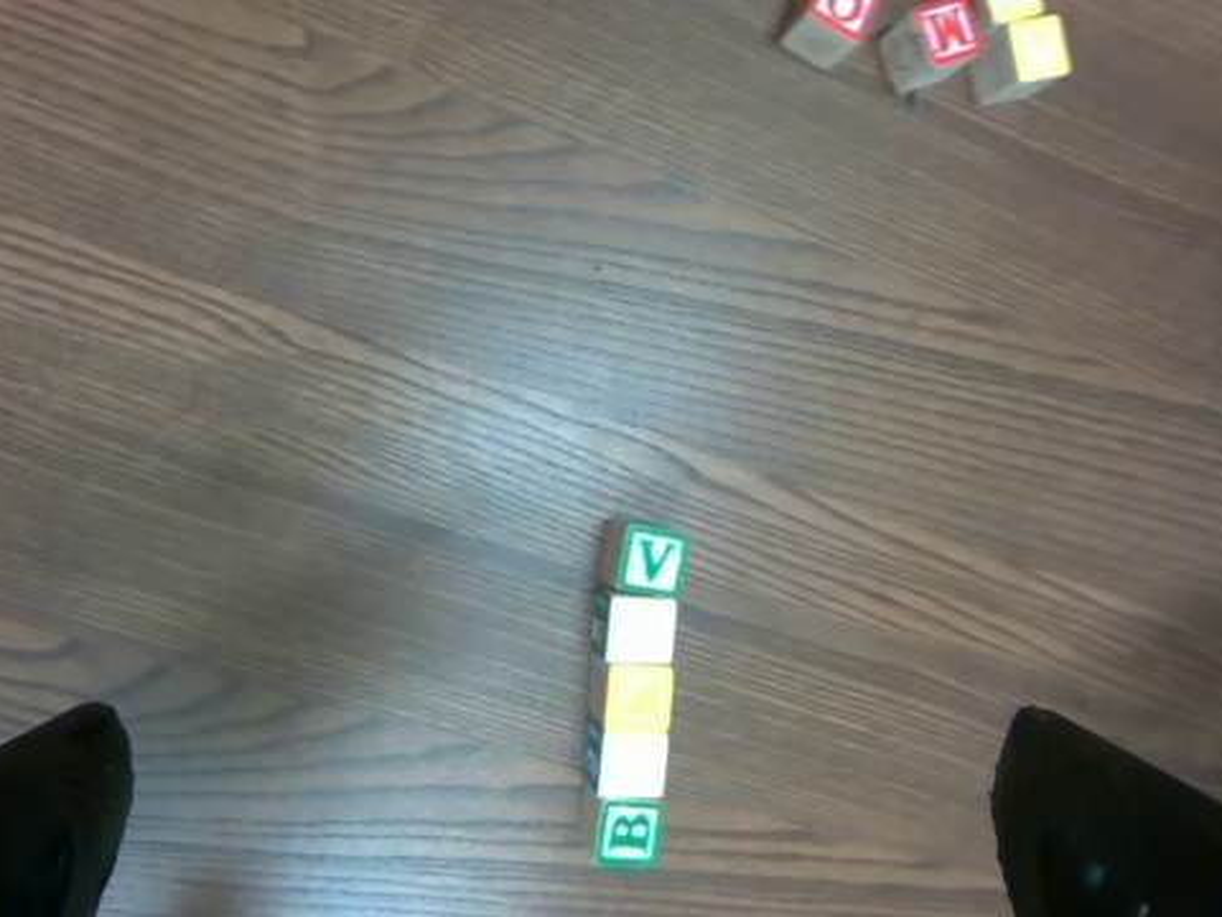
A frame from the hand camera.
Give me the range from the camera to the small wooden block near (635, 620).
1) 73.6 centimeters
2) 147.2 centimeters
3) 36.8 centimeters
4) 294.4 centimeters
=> 3
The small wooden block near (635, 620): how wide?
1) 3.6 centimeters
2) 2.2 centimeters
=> 1
